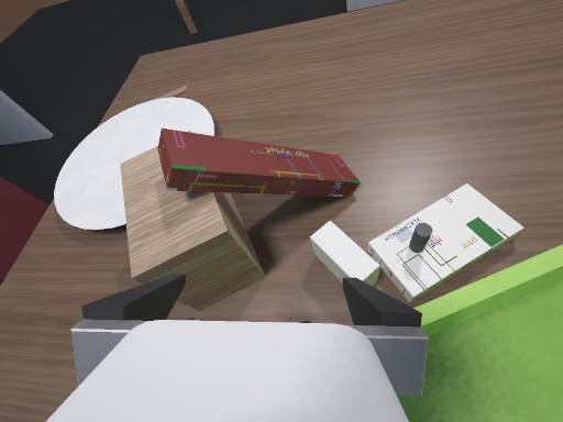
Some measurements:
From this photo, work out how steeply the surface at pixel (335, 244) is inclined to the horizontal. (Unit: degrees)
0
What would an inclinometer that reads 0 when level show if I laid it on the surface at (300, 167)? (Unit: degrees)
40
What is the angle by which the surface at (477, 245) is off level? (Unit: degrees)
0
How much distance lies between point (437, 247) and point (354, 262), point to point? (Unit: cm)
8.0
